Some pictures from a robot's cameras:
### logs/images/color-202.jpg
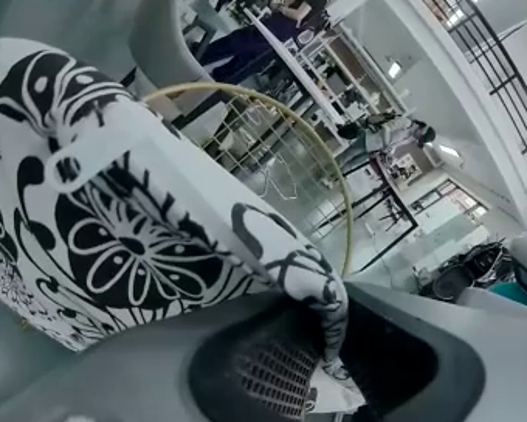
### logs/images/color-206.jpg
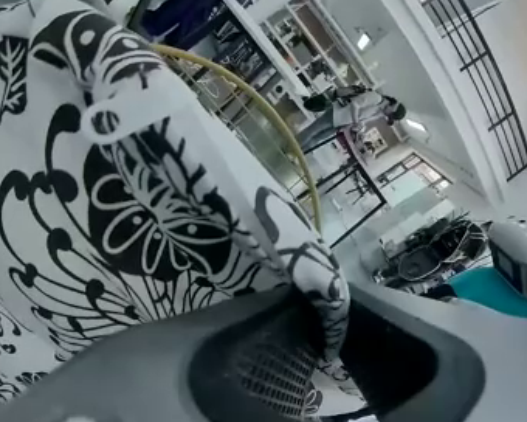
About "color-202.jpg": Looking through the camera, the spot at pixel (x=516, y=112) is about 2.15 meters away.
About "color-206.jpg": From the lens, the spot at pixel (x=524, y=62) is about 2.02 meters away.
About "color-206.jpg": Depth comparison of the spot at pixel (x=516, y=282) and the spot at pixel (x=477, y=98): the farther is the spot at pixel (x=477, y=98).
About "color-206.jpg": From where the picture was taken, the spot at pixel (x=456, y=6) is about 1.97 meters away.
